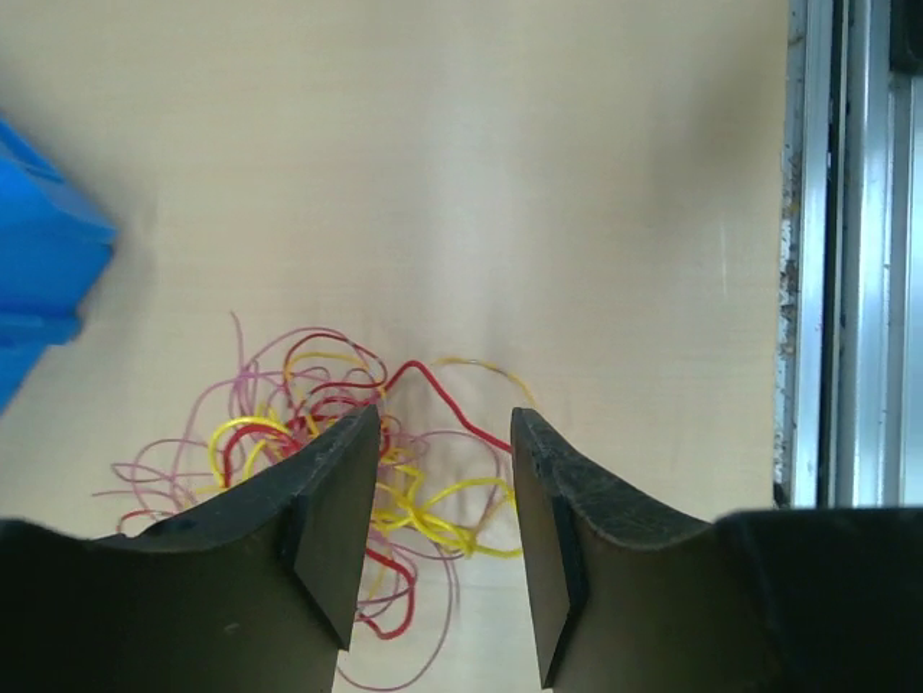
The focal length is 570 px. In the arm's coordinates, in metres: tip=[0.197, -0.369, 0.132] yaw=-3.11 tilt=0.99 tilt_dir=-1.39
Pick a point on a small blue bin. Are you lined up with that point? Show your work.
Small blue bin: pixel (55, 237)
Spot straight below the gripper: (505, 410)
Gap right in the image: about -0.199 m
Gap up in the image: about 0.079 m
Image right, in the arm's axes = (cos(yaw), sin(yaw)) = (cos(-3.11), sin(-3.11)) = (-1.000, -0.032)
Image up, in the arm's axes = (-sin(yaw), cos(yaw)) = (0.032, -1.000)
Move = gap right * image right + gap up * image up = -0.199 * (-1.000, -0.032) + 0.079 * (0.032, -1.000) = (0.202, -0.073) m
New position = tip + move = (0.197, -0.369) + (0.202, -0.073) = (0.399, -0.442) m
Distance to move = sqrt(0.202^2 + (-0.073)^2) = 0.215 m
Lined up (within 0.02 m)? 0.215 >= 0.02, so no
